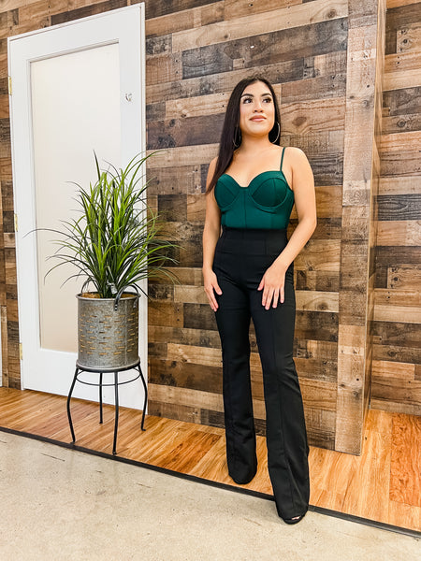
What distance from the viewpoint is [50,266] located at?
274 cm

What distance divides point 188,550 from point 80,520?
421 millimetres

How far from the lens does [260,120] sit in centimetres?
176

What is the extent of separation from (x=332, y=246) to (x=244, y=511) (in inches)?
45.7

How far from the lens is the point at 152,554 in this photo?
1443mm

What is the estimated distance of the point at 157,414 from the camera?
2.50 m

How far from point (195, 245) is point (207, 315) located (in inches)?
14.4

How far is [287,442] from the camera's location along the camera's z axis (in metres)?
1.65

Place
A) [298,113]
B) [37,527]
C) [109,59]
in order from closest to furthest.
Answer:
[37,527]
[298,113]
[109,59]

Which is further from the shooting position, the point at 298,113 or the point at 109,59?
the point at 109,59

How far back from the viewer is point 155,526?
1.58m

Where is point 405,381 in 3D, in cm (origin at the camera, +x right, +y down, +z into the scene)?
(110, 57, 254)

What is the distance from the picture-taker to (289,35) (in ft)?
6.68

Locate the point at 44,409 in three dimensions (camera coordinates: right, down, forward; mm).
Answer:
(-960, 744, 2604)

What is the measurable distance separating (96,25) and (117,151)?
2.21 ft

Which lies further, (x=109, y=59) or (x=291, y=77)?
(x=109, y=59)

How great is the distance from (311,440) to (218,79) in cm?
181

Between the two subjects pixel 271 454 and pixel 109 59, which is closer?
pixel 271 454

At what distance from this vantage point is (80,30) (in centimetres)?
248

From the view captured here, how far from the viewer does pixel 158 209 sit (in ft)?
7.90

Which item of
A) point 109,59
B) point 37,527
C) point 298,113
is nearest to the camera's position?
point 37,527

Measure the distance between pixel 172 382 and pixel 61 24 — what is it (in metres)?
2.10

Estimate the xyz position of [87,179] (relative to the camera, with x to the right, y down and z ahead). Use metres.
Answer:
(-0.70, -0.58, 2.58)
